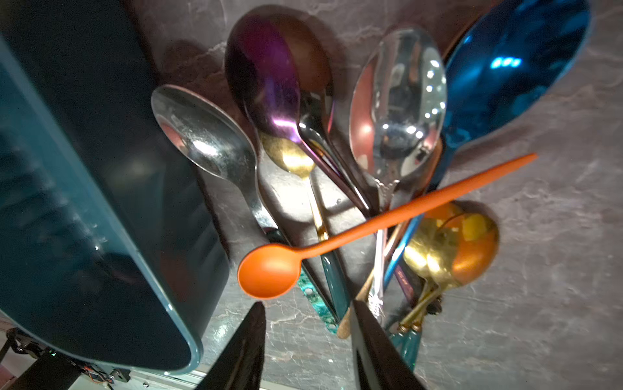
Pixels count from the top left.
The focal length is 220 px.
The orange spoon at (371,223): how far in front of the fingers, along the direction the hand points?
4.3 cm forward.
Determine whether the gripper is lined up with the orange spoon at (371,223) to a tolerance of 2 cm. (Y/N)
N.
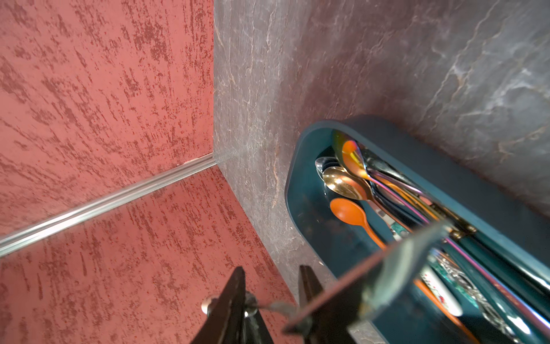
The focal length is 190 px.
The box at (301,166): how far in front of the fingers, along the direction the hand points?
13.8 cm forward.
